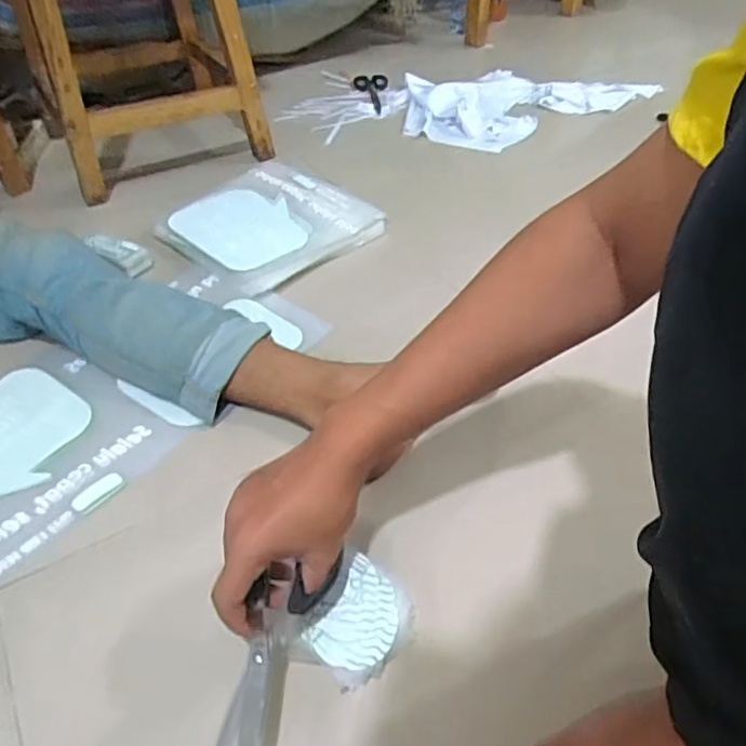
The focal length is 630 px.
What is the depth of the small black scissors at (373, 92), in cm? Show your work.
Edges: (377, 74), (377, 114)
Real size parallel to the image plane ≈ 8.2 cm
Size in the image = 114 - 74 = 40 px
Distance = focal length · real size / size in the image = 630 · 8.2 / 40 = 129.2 cm
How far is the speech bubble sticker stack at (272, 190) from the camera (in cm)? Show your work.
Edges: (155, 233), (385, 217)
Real size parallel to the image plane ≈ 33.9 cm
Size in the image = √((385 - 155)² + (233 - 217)²) = 231 px
Distance = focal length · real size / size in the image = 630 · 33.9 / 231 = 92.5 cm
